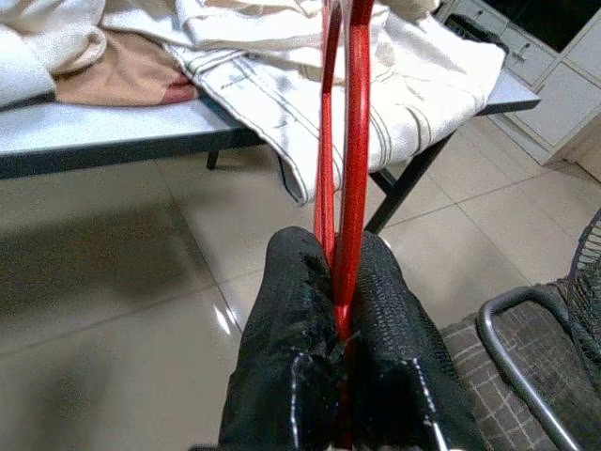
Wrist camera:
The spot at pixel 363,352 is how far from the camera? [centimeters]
6.0
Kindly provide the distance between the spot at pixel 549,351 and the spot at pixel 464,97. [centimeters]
54.5
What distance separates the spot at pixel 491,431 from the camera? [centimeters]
56.5
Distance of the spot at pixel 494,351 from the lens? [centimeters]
60.4
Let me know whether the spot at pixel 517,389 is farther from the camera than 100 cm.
No.
